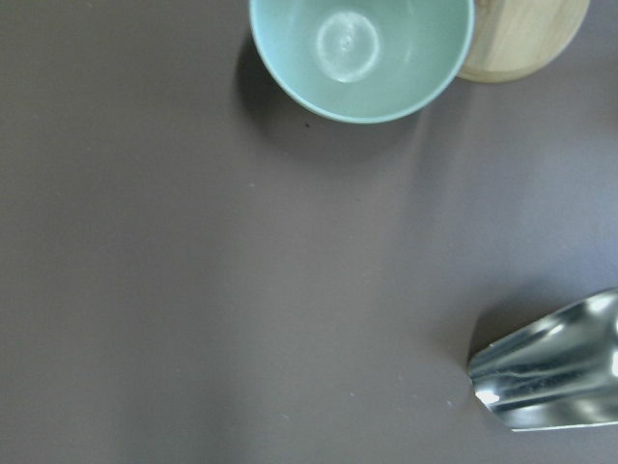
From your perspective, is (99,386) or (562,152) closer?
(99,386)

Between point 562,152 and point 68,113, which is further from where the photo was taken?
point 562,152

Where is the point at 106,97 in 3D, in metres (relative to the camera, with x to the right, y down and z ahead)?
(-0.140, -0.092, 0.308)

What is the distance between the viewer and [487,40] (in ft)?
1.057

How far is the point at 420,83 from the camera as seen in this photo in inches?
11.19

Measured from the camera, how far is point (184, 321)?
1.046ft

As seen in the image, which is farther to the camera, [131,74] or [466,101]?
[466,101]

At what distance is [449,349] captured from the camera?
1.106ft

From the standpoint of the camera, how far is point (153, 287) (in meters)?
0.316

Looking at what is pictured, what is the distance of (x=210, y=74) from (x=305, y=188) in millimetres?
103

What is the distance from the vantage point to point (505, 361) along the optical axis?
328 millimetres

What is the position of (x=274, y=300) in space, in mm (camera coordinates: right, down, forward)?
(-26, 50, 324)

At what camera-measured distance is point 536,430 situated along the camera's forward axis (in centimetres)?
34.5

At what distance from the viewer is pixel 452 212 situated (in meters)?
0.332

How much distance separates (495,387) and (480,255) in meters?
0.098

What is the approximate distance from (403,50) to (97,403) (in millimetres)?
326

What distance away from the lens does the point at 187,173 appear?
1.032 feet

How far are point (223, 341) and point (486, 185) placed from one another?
0.225 m

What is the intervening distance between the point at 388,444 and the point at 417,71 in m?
0.269

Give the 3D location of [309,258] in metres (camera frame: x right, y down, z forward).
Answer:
(-0.001, 0.020, 0.325)

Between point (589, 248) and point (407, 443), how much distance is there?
20.3 cm
